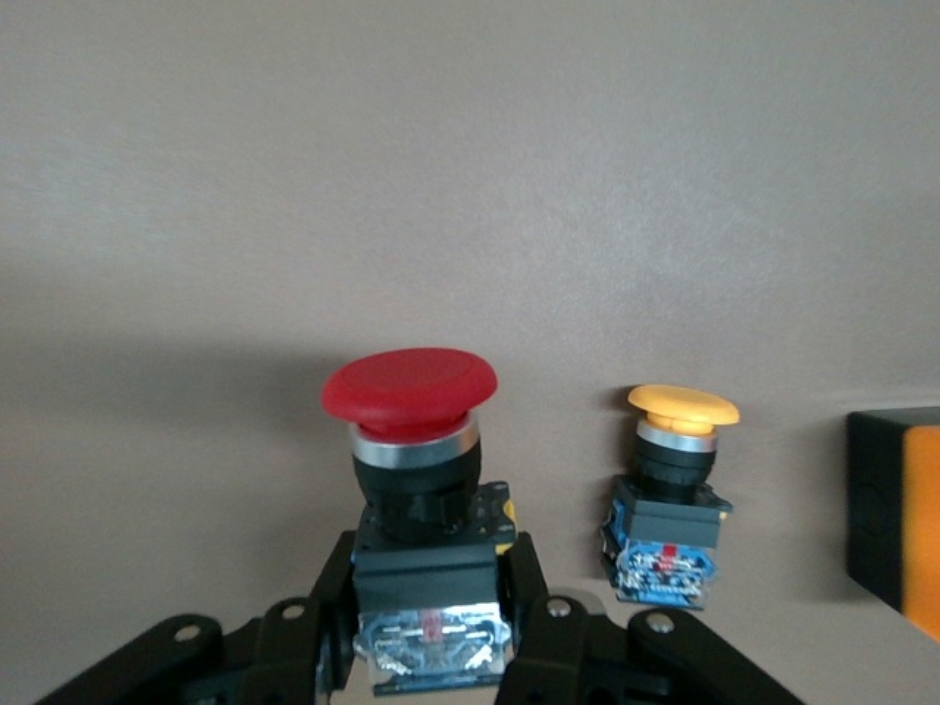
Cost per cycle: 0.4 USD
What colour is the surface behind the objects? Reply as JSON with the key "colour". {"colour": "grey"}
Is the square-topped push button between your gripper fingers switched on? Its top is round, not square.
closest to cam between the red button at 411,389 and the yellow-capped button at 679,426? the red button
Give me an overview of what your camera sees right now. My black gripper fingers are on either side of a push button with a red mushroom-shaped head. To its right is a similar button with a yellow head, and a black and orange object is partly cut off at the right edge. Everything is against a plain grey surface.
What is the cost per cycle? 0.4 USD
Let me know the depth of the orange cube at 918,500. 0.186 m
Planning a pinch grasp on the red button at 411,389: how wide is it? 0.038 m
